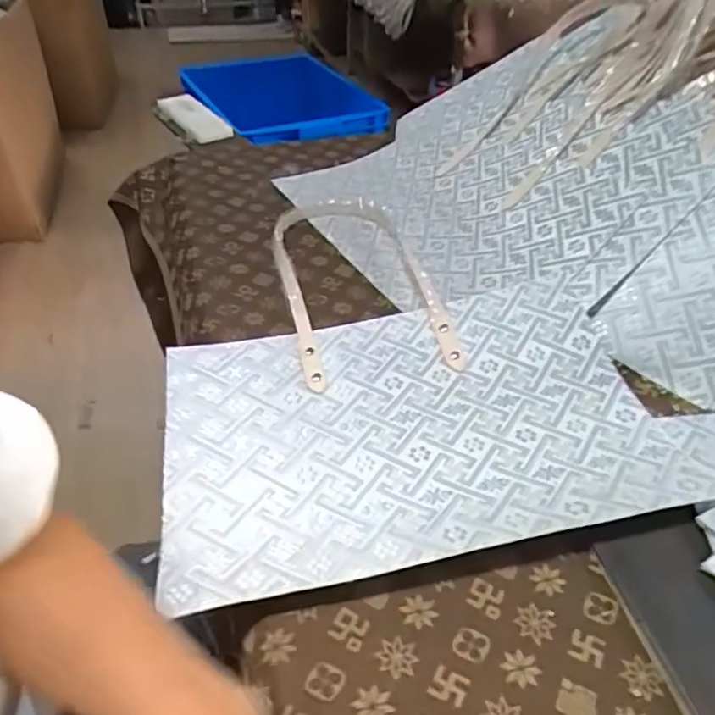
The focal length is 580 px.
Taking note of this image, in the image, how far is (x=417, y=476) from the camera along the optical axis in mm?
455

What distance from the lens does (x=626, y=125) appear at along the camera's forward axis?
634 mm

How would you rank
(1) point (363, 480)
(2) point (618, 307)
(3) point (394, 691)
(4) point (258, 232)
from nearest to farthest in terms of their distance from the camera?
(3) point (394, 691) < (1) point (363, 480) < (2) point (618, 307) < (4) point (258, 232)

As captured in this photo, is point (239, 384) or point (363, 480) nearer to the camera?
point (363, 480)

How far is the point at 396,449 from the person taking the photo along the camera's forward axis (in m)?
0.473

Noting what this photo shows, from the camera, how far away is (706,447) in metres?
0.470

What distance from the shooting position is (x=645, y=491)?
426 millimetres

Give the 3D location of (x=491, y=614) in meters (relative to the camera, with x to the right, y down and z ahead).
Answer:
(0.089, 0.170, 0.384)

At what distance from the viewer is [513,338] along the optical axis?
561mm

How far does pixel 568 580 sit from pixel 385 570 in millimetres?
130

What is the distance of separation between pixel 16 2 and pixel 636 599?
1998 mm

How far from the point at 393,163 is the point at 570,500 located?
56.8 cm

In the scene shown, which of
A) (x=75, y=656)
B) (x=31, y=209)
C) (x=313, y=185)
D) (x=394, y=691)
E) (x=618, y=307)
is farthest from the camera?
(x=31, y=209)

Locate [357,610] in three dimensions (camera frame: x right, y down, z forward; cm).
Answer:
(0.0, 16.6, 38.2)

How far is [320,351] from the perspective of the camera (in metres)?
0.552

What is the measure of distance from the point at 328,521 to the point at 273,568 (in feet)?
0.180

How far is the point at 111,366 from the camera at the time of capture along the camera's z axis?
176.0cm

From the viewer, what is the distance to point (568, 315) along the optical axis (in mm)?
567

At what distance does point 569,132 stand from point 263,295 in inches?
15.94

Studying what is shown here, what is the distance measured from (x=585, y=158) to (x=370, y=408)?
39.1 cm

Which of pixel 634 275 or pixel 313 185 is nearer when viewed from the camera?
pixel 634 275

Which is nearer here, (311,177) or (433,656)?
(433,656)

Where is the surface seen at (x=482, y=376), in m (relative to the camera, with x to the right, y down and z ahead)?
(0.116, 0.018, 0.539)
